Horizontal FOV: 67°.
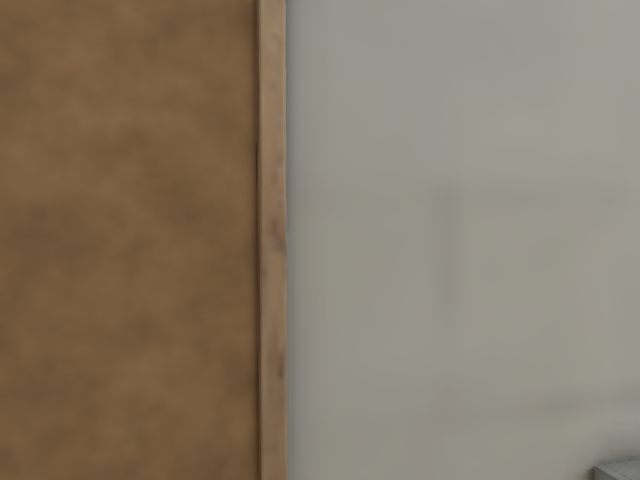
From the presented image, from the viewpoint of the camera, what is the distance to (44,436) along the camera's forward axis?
34.7 centimetres

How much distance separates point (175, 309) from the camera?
1.213 feet

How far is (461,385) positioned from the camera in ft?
1.488

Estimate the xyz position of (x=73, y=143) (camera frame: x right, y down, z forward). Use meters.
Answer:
(-0.177, -0.069, 0.349)

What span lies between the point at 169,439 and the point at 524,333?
1.096ft

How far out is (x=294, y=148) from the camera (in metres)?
0.408

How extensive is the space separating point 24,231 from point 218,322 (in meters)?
0.151

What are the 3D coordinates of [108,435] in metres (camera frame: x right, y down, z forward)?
(-0.156, 0.144, 0.358)

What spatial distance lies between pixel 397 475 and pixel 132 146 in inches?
14.11

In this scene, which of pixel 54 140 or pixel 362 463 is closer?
pixel 54 140

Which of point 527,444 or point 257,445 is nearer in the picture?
point 257,445

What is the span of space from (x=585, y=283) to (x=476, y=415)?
0.173 m

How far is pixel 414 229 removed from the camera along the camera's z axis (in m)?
0.439

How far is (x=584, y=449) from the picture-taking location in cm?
49.2

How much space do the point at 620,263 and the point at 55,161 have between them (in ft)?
1.728

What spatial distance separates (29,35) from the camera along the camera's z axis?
0.341 meters

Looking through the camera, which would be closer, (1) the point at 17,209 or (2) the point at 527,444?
(1) the point at 17,209

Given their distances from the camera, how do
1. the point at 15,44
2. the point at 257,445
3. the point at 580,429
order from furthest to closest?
the point at 580,429 → the point at 257,445 → the point at 15,44

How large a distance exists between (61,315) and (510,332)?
0.388 meters

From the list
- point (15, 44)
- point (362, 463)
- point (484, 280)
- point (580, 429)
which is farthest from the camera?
point (580, 429)

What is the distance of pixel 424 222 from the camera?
441 mm

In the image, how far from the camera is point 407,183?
436 millimetres

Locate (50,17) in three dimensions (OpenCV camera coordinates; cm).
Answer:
(-19.1, -15.7, 34.4)
